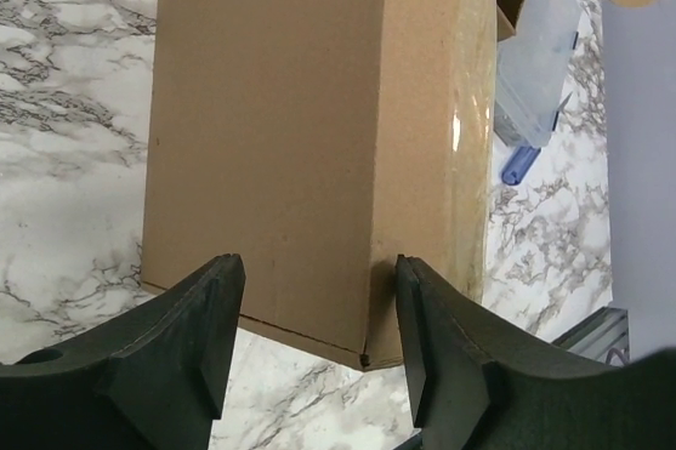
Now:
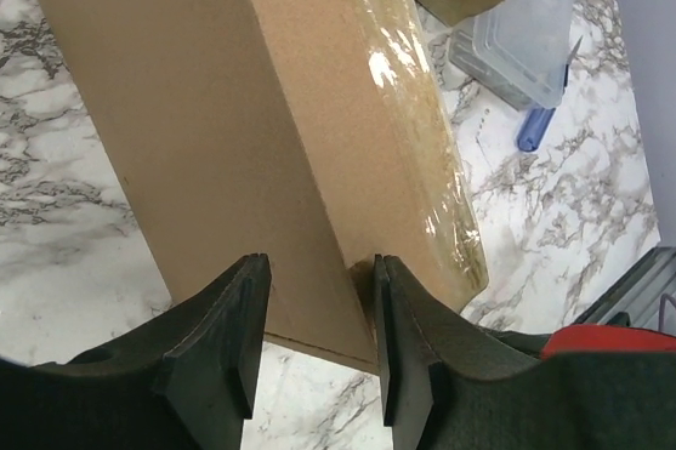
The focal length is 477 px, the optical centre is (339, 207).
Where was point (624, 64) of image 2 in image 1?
[602, 130]
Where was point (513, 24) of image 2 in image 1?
[518, 61]
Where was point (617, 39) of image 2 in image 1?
[599, 105]
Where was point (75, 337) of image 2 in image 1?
[56, 255]
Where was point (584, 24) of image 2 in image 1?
[574, 84]
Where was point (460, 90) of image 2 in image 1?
hidden
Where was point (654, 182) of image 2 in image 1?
[614, 244]
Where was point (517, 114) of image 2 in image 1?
[506, 149]
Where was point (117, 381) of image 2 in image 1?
on the gripper
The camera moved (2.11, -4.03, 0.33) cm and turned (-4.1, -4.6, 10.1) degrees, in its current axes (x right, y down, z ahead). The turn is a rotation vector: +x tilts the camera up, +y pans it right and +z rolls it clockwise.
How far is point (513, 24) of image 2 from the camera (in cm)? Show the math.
Match in image 1: (518, 61)
Lens distortion: small
With the camera's turn undone = (518, 61) rotated by (4.1, 4.6, -10.1) degrees = (535, -17)
Disparity in y = -17 − 24 = -41 px
Pixels from centre = -17 − 207 = -224 px
Depth = (focal length × move down − pixels from centre × move ahead) ÷ disparity = (477 × (-4.03) − (-224) × 0.33) ÷ (-41) = (-1922.31 − (-73.92)) ÷ (-41) = -1848.39 ÷ (-41) = 45.1 cm
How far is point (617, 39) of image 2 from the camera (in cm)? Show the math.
Match in image 1: (599, 105)
Lens distortion: small
With the camera's turn undone = (599, 105) rotated by (4.1, 4.6, -10.1) degrees = (630, 12)
Disparity in y = 12 − 39 = -27 px
Pixels from centre = 12 − 207 = -195 px
Depth = (focal length × move down − pixels from centre × move ahead) ÷ disparity = (477 × (-4.03) − (-195) × 0.33) ÷ (-27) = (-1922.31 − (-64.35)) ÷ (-27) = -1857.96 ÷ (-27) = 68.8 cm
